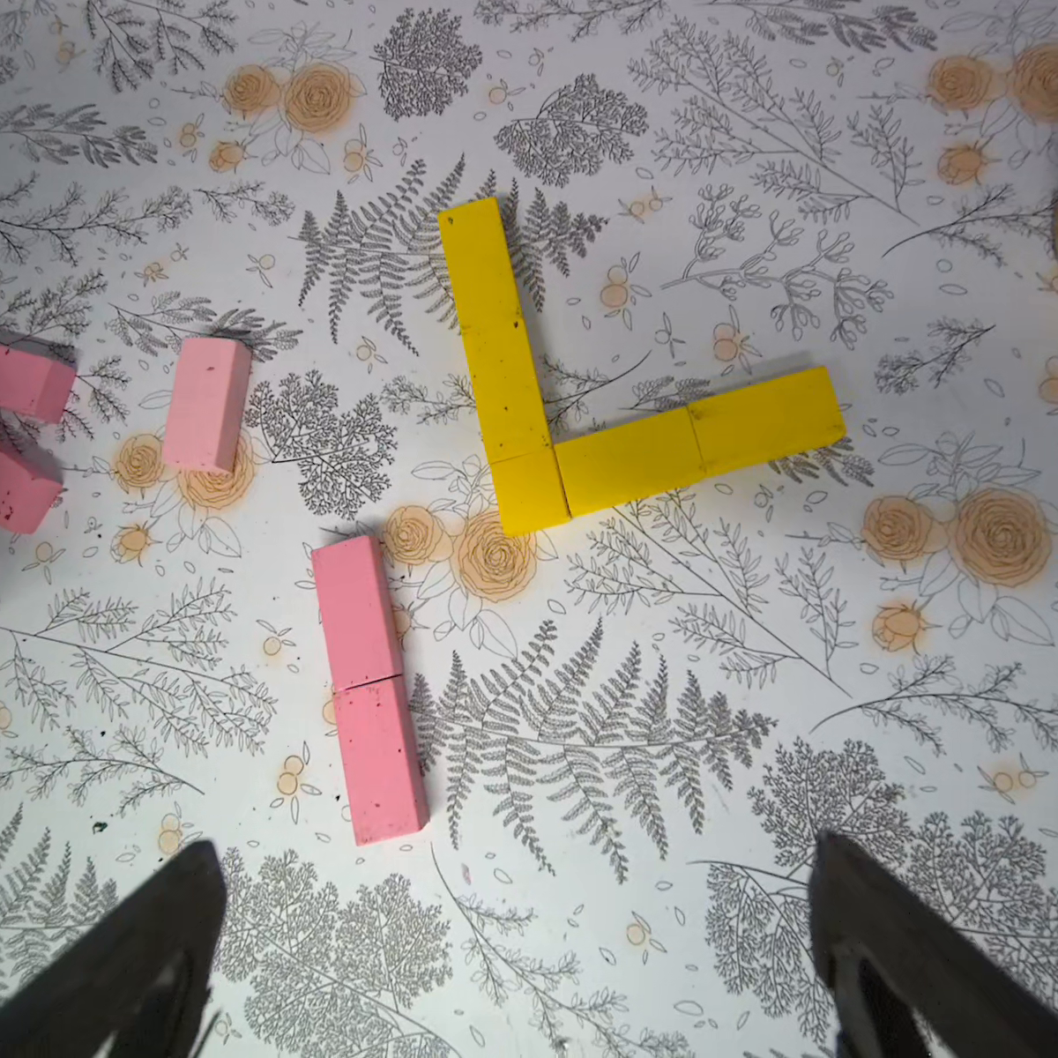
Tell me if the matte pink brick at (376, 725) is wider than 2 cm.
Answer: yep
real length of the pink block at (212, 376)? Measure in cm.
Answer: About 6.2 cm.
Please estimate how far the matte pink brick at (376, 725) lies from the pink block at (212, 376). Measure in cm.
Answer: Somewhere around 17.7 cm.
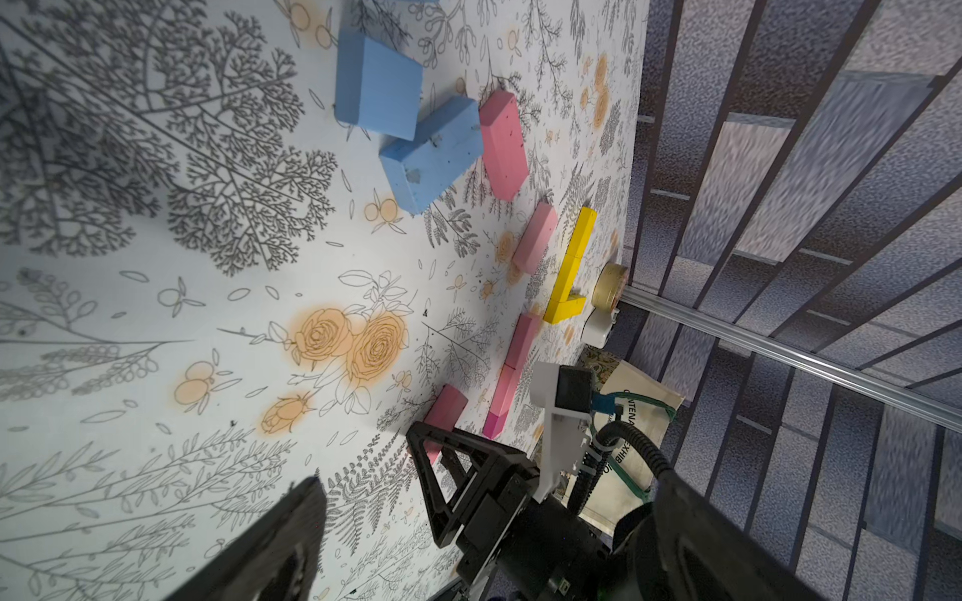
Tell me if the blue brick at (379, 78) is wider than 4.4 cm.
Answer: nope
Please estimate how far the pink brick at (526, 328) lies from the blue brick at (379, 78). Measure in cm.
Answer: Somewhere around 28.9 cm.
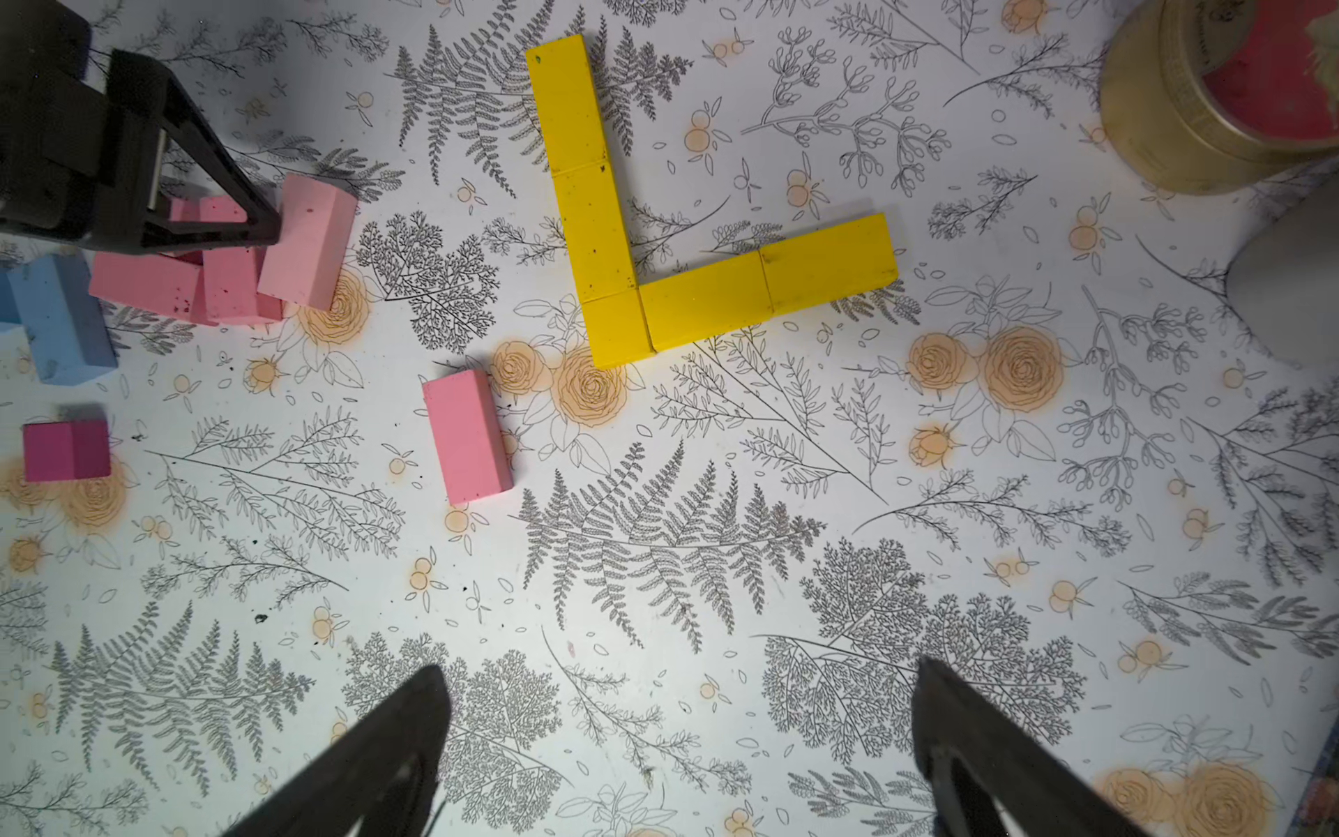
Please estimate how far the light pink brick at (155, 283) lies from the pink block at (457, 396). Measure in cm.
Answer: Somewhere around 17.5 cm.
